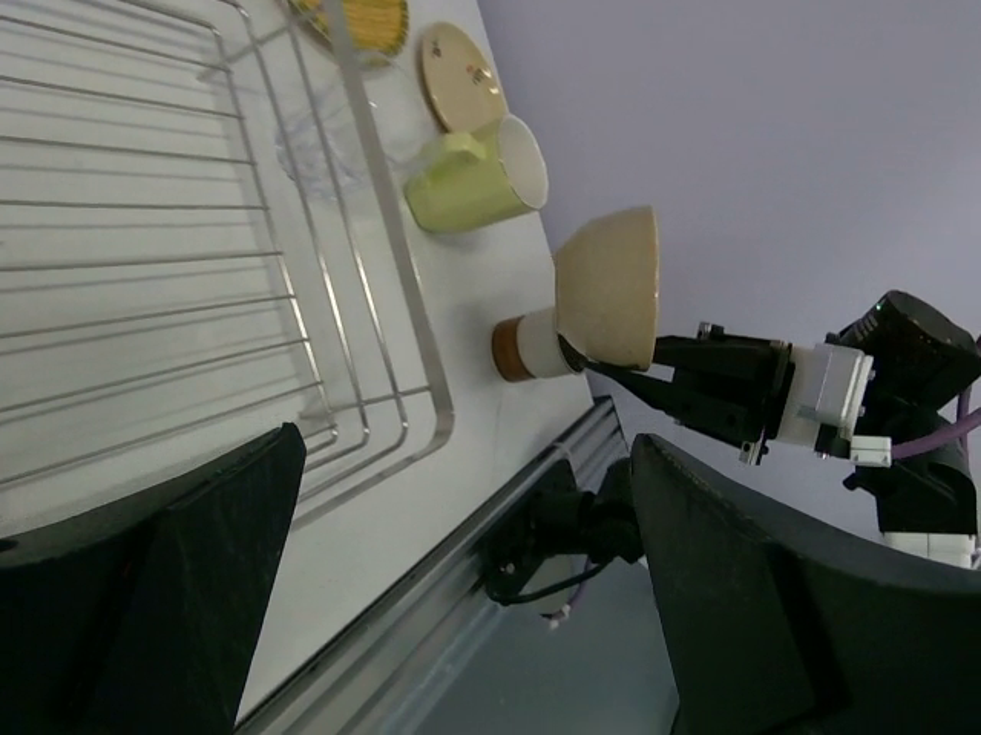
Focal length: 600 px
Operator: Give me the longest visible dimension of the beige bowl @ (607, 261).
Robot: 9.8 cm
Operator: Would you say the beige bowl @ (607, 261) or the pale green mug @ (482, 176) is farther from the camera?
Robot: The pale green mug
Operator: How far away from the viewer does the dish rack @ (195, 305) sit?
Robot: 36.2 cm
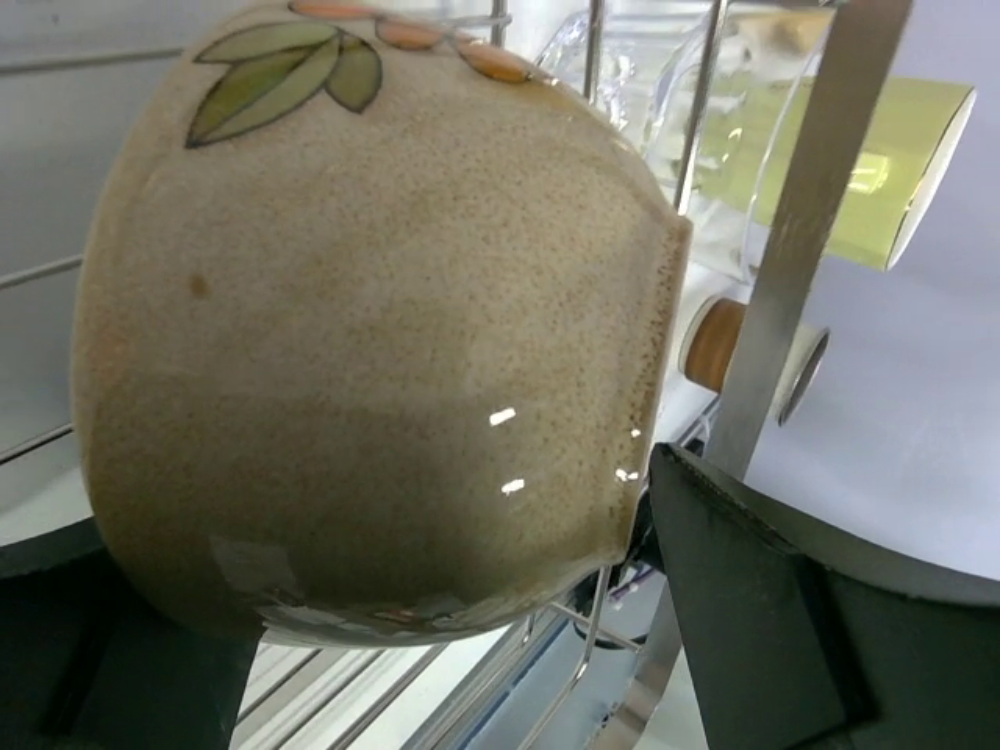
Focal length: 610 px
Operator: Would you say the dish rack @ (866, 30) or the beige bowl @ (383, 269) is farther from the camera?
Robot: The dish rack
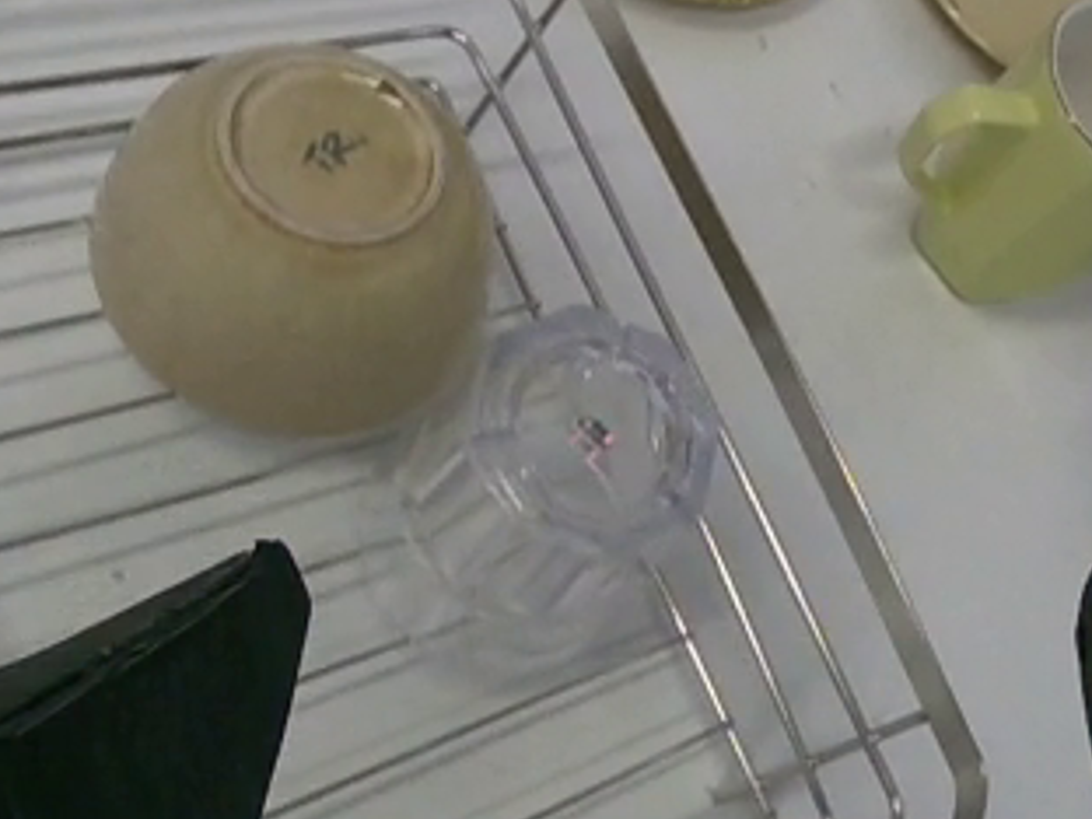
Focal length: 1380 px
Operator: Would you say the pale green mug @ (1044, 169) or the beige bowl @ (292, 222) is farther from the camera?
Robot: The pale green mug
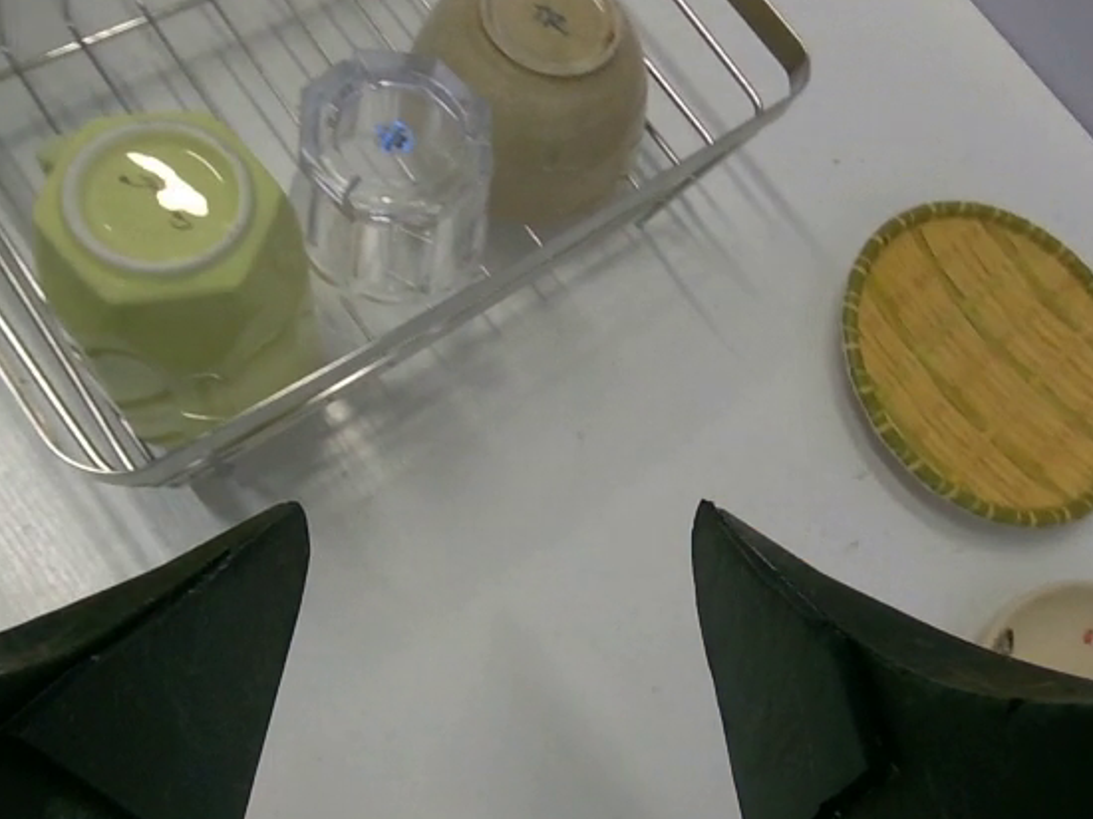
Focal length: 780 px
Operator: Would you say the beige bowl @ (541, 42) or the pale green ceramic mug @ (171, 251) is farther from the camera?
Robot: The beige bowl
